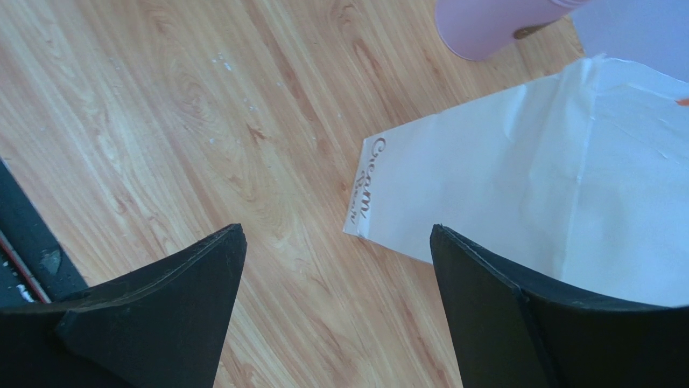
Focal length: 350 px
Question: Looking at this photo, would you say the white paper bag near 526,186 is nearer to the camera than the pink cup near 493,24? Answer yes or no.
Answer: Yes

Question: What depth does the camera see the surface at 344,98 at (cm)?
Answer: It's about 39.8 cm away.

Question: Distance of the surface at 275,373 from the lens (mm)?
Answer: Estimated at 366 mm.

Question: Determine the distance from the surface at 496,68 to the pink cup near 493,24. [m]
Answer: About 0.099 m.

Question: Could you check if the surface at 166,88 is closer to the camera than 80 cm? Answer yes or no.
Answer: Yes

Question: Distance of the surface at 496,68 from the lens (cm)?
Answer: 46.9 cm or so.

